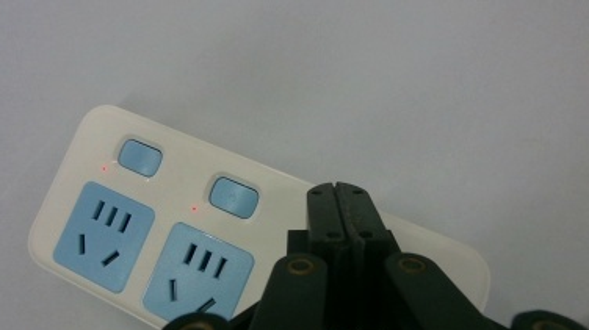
Please, the length of the blue switch near (234,194)? I need it in cm. No need to be exact.
2 cm
What's the blue switch near (234,194)'s width? I need it in cm. No need to be exact.
1 cm
how far away is the strip near (75,180) from the camera in this shot
[1] 22 cm [2] 9 cm [3] 14 cm
3
Distance of the blue switch near (234,194) from the lens?
[1] 6 cm [2] 4 cm [3] 9 cm [4] 13 cm
4
